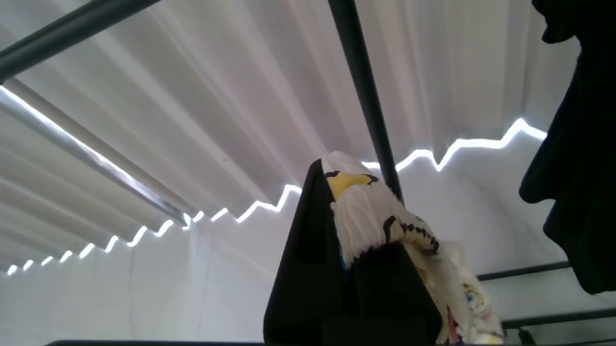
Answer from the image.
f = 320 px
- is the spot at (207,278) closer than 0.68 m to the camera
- No.
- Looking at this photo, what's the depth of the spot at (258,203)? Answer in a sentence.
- The distance between the lens and the spot at (258,203) is 1.46 m.
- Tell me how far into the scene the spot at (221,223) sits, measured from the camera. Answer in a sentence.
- Measured from the camera, the spot at (221,223) is 1.49 m away.
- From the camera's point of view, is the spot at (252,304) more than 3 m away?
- No.
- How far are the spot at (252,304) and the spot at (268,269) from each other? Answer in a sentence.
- The spot at (252,304) and the spot at (268,269) sit about 0.14 m from each other.
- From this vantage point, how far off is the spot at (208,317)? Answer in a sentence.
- The estimated depth of the spot at (208,317) from the camera is 1.26 m.
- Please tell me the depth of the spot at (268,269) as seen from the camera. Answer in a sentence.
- The image puts the spot at (268,269) at a depth of 1.29 m.
